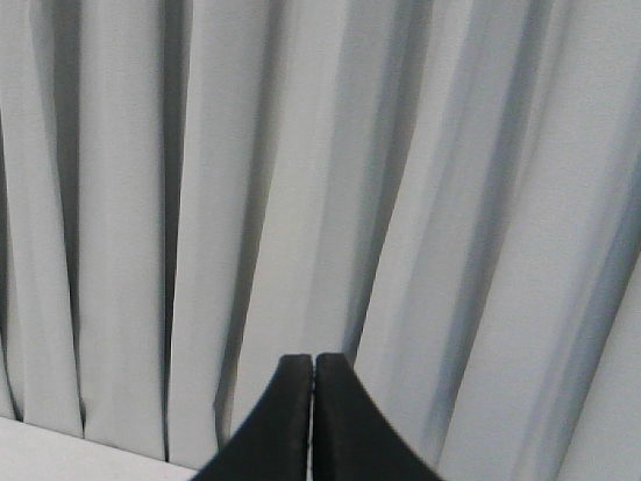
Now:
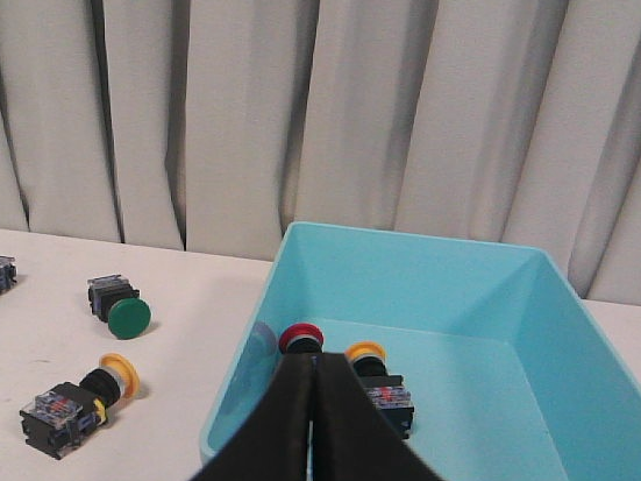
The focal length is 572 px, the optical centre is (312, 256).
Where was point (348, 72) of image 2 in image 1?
[394, 354]
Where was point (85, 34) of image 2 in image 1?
[156, 291]
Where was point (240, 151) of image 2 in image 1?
hidden
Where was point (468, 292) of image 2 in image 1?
out of view
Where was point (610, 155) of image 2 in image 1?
out of view
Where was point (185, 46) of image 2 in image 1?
[245, 307]
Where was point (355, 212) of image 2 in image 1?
hidden
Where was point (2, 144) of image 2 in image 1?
[70, 366]
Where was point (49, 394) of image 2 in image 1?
out of view
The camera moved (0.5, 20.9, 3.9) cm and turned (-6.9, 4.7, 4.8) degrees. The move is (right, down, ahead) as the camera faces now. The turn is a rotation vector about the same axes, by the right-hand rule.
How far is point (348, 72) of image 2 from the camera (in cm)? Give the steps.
Match in image 1: (394, 354)
Lens distortion: small
Corrected for the turn = (394, 354) rotated by (6.9, -4.7, -4.8) degrees = (351, 279)
Parallax in y = 279 - 72 = 207 px
Pixels from centre = 279 - 256 = 23 px
Depth = (focal length × move down - pixels from centre × move ahead) / parallax = (572 × 20.9 - 23 × 3.9) / 207 = (11954.8 - 89.7) / 207 = 11865.1 / 207 = 57.3 cm
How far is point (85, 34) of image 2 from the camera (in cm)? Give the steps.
Match in image 1: (156, 291)
Lens distortion: small
Corrected for the turn = (156, 291) rotated by (6.9, -4.7, -4.8) degrees = (105, 237)
Parallax in y = 237 - 34 = 203 px
Pixels from centre = 237 - 256 = -19 px
Depth = (focal length × move down - pixels from centre × move ahead) / parallax = (572 × 20.9 - (-19) × 3.9) / 203 = (11954.8 - (-74.1)) / 203 = 12028.9 / 203 = 59.3 cm
